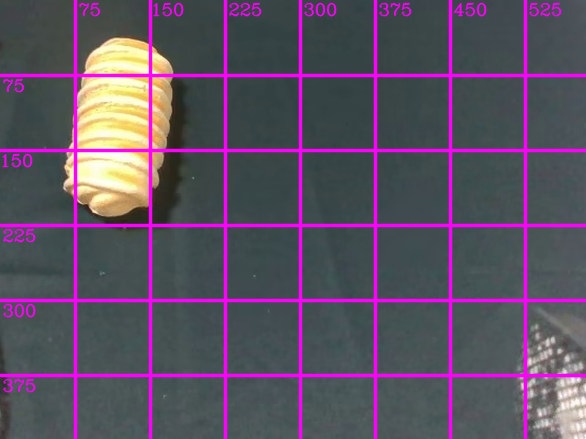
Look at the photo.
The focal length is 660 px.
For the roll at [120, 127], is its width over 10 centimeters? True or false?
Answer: False.
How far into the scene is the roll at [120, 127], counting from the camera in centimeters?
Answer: 42.6
